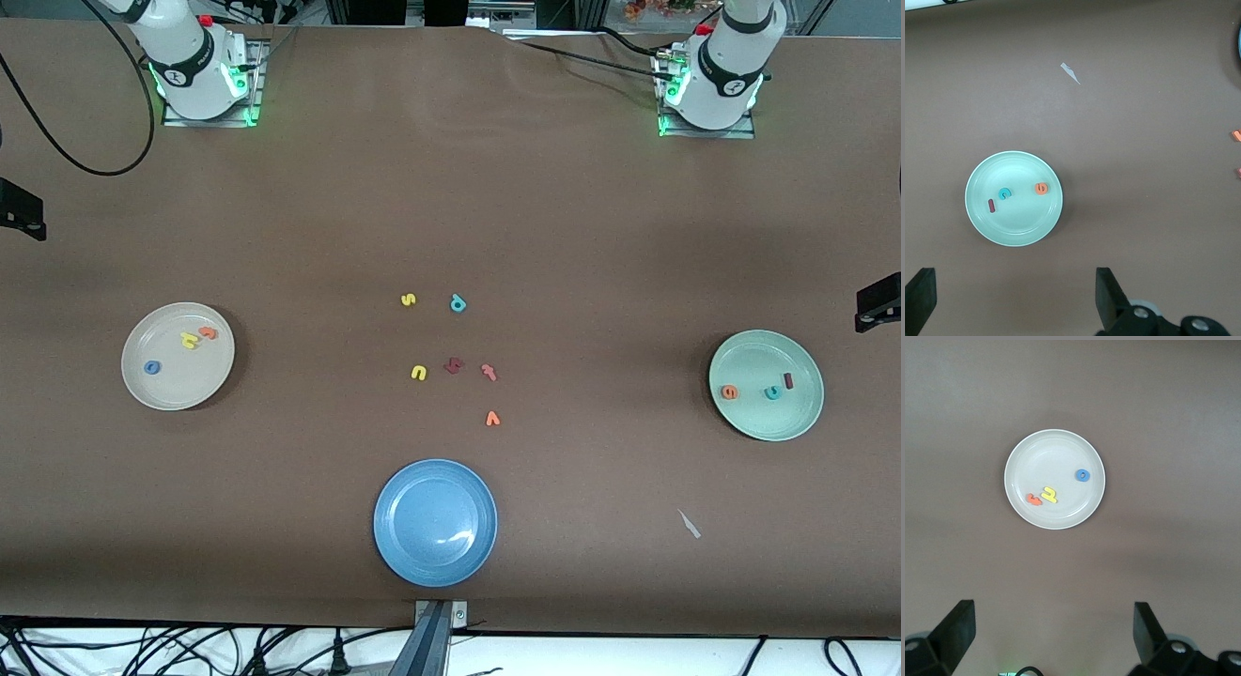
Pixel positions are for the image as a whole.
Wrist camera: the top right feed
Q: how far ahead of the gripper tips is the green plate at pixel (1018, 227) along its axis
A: 40.5 cm along the approach axis.
